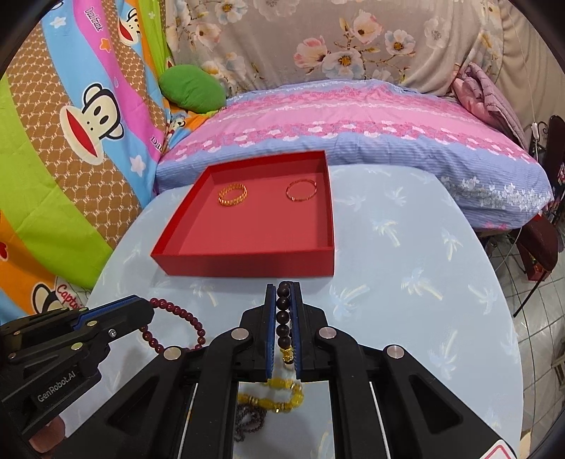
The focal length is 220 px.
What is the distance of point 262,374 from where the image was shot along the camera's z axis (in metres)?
0.063

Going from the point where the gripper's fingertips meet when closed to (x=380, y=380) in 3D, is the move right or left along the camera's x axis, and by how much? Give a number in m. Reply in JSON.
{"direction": "right", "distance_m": 0.033}

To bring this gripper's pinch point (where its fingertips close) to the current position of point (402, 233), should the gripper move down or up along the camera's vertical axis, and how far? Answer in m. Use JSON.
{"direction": "up", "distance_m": 0.042}

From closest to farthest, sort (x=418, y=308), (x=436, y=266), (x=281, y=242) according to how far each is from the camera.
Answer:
1. (x=418, y=308)
2. (x=436, y=266)
3. (x=281, y=242)

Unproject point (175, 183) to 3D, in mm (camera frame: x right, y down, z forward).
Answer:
(-299, -149, 540)

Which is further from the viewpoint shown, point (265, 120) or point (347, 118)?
point (265, 120)

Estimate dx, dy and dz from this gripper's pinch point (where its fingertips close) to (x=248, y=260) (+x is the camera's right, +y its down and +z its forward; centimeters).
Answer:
(-3.9, -1.2, 10.7)

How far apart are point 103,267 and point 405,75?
144.7 cm

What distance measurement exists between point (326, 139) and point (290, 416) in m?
0.484

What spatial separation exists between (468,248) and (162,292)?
17.36 inches

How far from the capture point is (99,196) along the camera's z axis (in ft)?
1.122

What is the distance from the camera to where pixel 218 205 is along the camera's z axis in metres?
0.391

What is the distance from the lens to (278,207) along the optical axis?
13.95 inches

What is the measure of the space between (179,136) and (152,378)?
0.789 m

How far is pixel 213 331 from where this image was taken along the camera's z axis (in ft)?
0.731

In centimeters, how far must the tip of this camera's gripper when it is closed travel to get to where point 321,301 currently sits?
11.2

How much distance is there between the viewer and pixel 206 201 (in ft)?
1.341

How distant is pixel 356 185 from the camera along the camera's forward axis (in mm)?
360

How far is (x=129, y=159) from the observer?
420 millimetres

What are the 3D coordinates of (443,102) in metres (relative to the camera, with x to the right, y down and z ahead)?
(0.774, -0.654, 0.692)

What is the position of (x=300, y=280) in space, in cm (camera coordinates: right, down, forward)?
(2.0, 5.0, 25.2)

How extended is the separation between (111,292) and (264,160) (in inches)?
14.85

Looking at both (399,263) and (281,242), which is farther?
(281,242)

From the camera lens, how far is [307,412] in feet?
0.493

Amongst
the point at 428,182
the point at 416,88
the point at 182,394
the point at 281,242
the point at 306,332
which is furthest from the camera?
the point at 416,88

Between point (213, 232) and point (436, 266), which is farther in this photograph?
point (213, 232)

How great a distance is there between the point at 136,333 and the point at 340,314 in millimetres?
267
